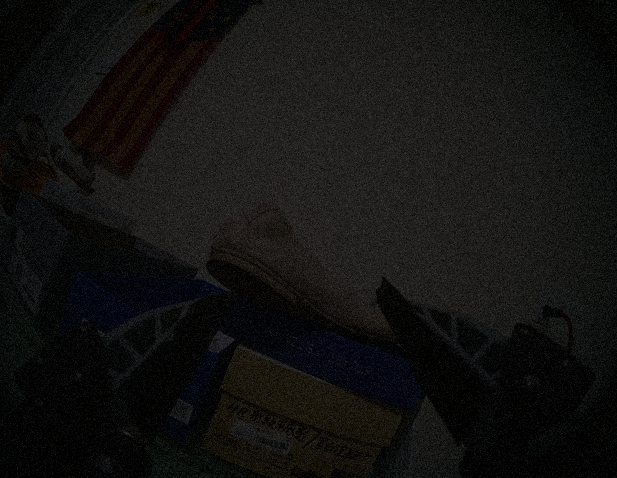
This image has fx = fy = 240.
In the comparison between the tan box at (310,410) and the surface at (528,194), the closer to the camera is the tan box at (310,410).
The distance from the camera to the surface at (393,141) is 55.9 centimetres.
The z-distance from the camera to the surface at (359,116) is 57.4 centimetres.
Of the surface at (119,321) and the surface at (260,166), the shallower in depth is the surface at (119,321).
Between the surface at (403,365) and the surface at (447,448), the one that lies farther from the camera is the surface at (447,448).
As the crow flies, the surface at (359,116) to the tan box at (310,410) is 61.1 centimetres.
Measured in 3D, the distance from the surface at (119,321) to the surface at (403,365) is 22.0 centimetres.
